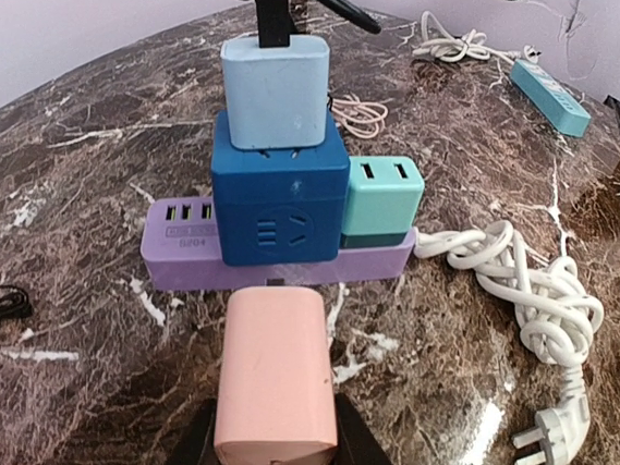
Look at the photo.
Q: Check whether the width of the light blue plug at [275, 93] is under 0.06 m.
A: yes
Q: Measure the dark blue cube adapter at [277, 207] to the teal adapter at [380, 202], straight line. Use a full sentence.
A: A straight line from the dark blue cube adapter at [277, 207] to the teal adapter at [380, 202] would be 0.052 m long.
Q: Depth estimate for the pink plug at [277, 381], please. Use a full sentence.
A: The pink plug at [277, 381] lies at roughly 0.075 m from the camera.
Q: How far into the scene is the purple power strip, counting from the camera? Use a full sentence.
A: The distance between the lens and the purple power strip is 0.197 m.
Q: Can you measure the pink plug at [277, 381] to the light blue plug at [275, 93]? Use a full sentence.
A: Going straight from the pink plug at [277, 381] to the light blue plug at [275, 93] covers 0.106 m.
